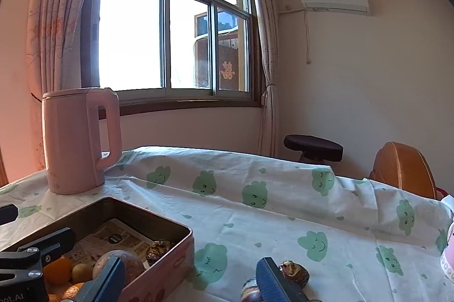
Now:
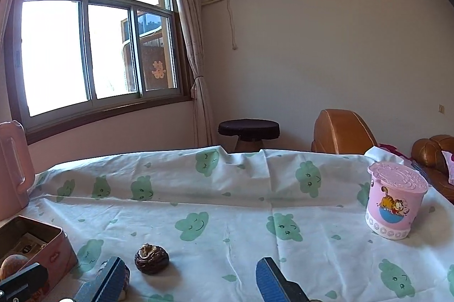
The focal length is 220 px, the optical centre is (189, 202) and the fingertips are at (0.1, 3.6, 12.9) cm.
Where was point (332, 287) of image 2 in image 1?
out of view
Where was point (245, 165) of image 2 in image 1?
[357, 192]
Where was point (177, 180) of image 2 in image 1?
[295, 194]
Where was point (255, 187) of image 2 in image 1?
[365, 216]
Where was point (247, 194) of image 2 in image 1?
[357, 221]
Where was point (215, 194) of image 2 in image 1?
[330, 215]
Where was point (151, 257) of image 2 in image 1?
[298, 276]
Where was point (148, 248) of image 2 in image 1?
[291, 266]
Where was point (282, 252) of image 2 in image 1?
[392, 284]
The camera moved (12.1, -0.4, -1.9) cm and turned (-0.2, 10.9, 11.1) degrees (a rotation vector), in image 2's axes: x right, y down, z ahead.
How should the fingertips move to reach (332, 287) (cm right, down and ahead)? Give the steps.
In image 1: out of view, so can't triangulate
Estimated depth ≈ 17.3 cm
Right of the camera ≈ 14.3 cm
Down from the camera ≈ 8.5 cm
Offset = (right, down, depth) - fingertips = (14.3, 8.5, 17.3) - (0.1, 3.6, 12.9) = (14.2, 4.9, 4.4) cm
If I closed now, would that point be between the fingertips? no
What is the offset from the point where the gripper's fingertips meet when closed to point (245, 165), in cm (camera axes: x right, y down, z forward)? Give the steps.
In image 1: (357, 192)
Lens distortion: too large to triangulate
Estimated depth ≈ 35.3 cm
Right of the camera ≈ 9.3 cm
Down from the camera ≈ -6.1 cm
Offset = (right, down, depth) - fingertips = (9.3, -6.1, 35.3) - (0.1, 3.6, 12.9) = (9.2, -9.7, 22.4) cm
If I closed now, would that point be between the fingertips? no
